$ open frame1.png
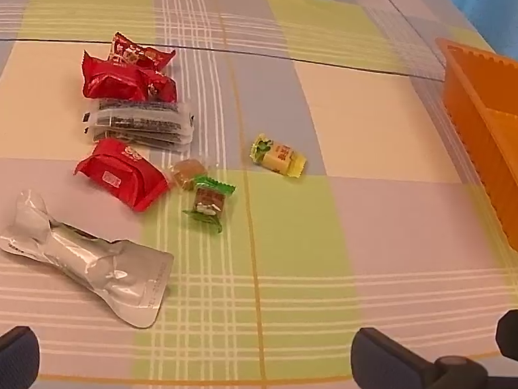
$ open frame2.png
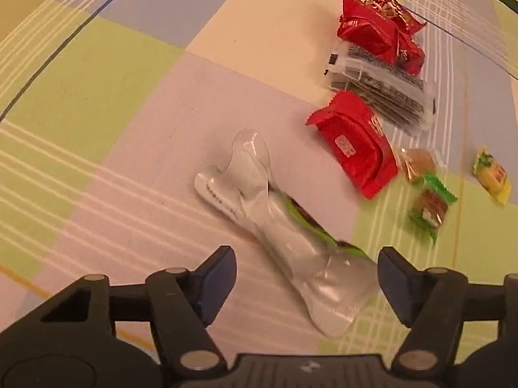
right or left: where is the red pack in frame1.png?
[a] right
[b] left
[b]

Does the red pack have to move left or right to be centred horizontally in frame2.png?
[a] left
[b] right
[a]

